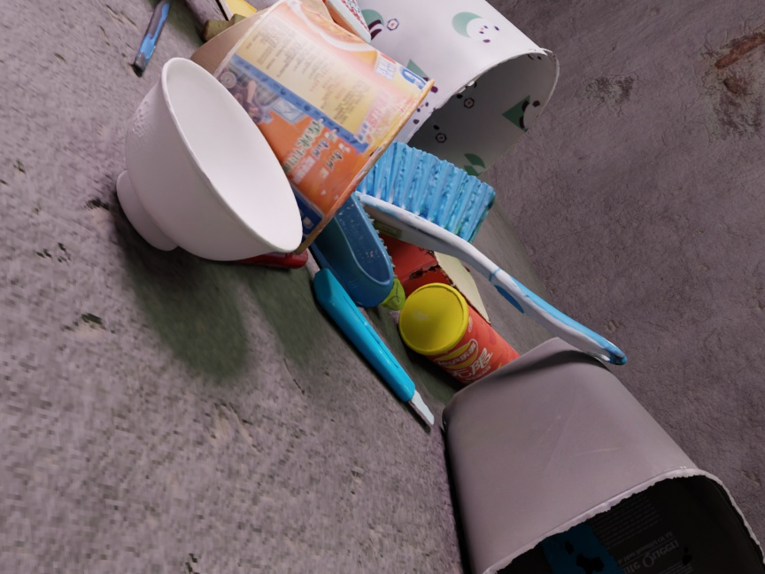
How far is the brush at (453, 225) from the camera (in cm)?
71.4
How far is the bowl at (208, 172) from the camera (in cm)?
44.0
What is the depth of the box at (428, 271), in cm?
91.2
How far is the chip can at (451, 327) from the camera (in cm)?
86.6
